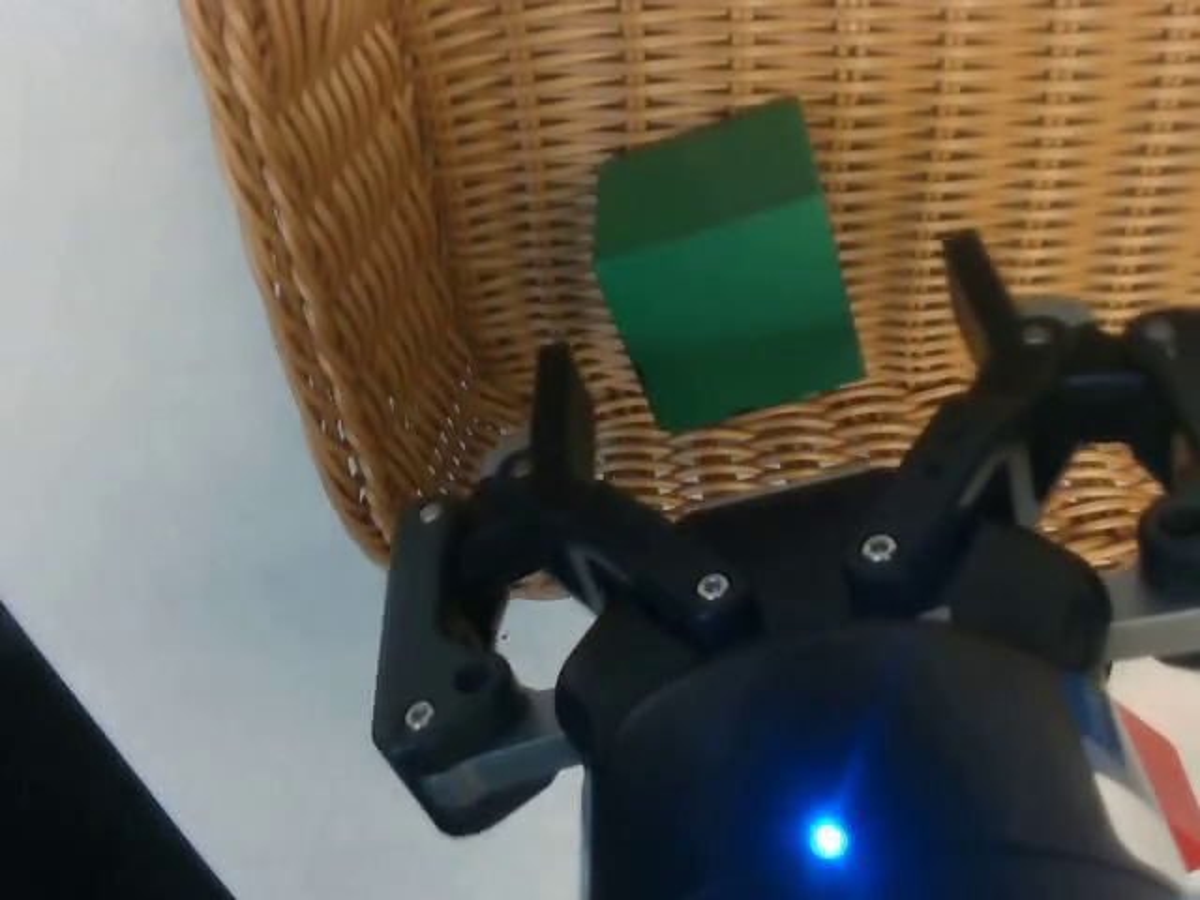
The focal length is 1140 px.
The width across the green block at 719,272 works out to 2.0 inches.
